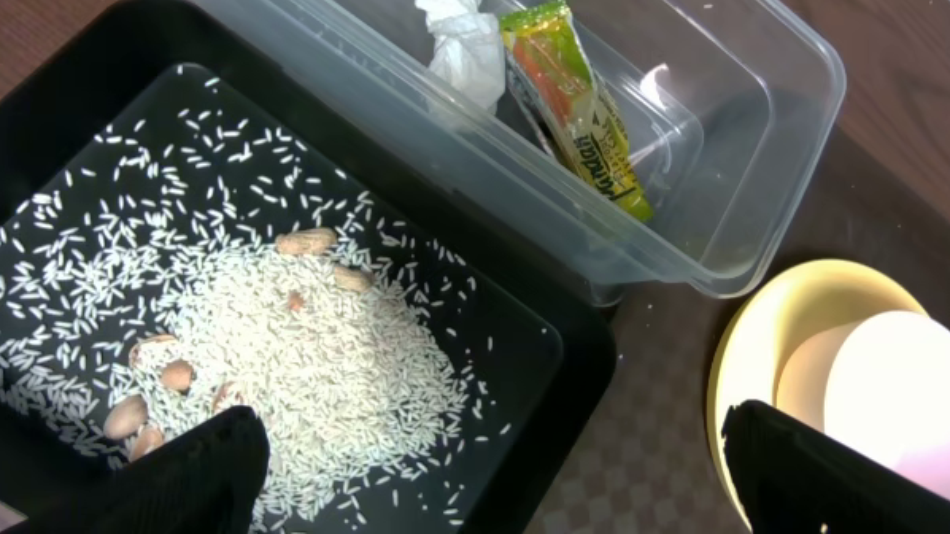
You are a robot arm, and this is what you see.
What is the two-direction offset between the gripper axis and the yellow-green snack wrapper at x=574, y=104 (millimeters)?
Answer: Right: 46 mm; up: 20 mm.
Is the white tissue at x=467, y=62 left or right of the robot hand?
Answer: Left.
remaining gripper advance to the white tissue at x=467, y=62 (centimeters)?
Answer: 19.5 cm.
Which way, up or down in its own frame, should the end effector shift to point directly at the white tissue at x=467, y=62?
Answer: Up.
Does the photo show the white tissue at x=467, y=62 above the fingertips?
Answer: Yes.
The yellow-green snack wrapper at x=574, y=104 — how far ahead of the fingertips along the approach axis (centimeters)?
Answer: 21.3 cm.
